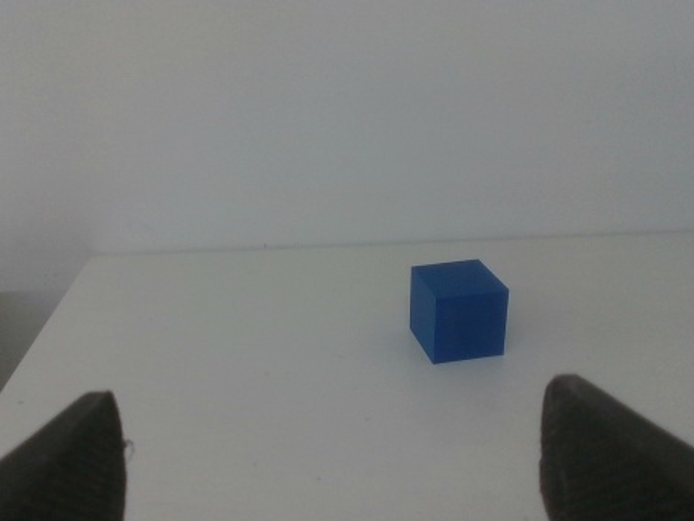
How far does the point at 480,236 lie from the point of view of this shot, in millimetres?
657 mm.
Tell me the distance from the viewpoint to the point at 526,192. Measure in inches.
25.2 in.
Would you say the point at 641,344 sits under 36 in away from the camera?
Yes.
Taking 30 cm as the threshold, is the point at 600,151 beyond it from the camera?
Yes.
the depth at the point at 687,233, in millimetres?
661 mm.
